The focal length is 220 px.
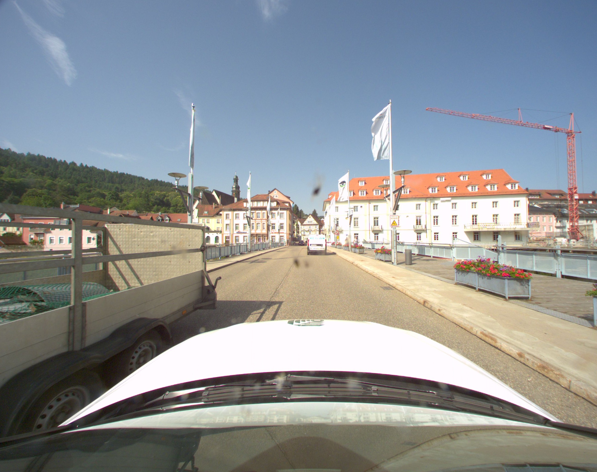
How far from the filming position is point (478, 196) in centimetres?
4670

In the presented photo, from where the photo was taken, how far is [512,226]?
45.3 metres

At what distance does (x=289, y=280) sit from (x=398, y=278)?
3620 millimetres

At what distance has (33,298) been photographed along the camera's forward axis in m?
2.18

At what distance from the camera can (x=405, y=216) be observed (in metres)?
49.4

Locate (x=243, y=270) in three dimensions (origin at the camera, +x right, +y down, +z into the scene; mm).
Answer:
(-2635, 1576, 9967)

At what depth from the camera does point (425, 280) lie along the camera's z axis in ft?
23.0

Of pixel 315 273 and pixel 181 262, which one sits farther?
pixel 315 273

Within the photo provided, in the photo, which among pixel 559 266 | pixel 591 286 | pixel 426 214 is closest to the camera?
pixel 591 286

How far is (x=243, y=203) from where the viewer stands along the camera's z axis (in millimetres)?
66145

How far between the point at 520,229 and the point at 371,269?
5105 cm

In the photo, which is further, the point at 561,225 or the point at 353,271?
the point at 561,225

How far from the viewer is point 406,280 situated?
23.2 ft

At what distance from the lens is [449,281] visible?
272 inches

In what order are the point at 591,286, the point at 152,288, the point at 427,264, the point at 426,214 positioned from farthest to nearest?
the point at 426,214
the point at 427,264
the point at 591,286
the point at 152,288

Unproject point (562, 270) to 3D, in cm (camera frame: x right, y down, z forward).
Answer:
(875, 120, 752)

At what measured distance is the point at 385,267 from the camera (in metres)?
10.2

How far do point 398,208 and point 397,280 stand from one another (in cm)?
5483

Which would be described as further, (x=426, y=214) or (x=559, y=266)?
(x=426, y=214)

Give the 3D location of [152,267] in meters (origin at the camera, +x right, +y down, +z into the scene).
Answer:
(-2.71, 0.59, 4.04)

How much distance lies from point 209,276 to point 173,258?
0.78m

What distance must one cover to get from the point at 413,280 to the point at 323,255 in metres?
11.8

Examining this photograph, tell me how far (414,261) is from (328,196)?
47593 millimetres
